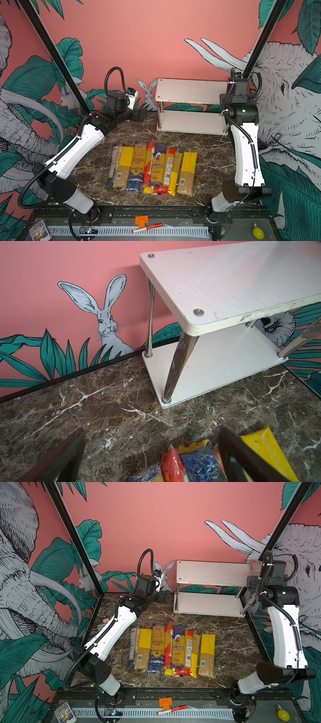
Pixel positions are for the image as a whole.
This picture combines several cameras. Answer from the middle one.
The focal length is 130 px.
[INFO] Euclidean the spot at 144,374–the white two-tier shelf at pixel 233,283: 379 millimeters.
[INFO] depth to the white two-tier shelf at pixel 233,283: 209 millimeters.
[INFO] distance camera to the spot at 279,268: 248 millimeters.
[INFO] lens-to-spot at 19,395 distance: 426 millimeters.
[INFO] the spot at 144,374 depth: 509 millimeters.
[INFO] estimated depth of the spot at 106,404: 435 millimeters.
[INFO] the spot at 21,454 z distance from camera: 343 millimeters.
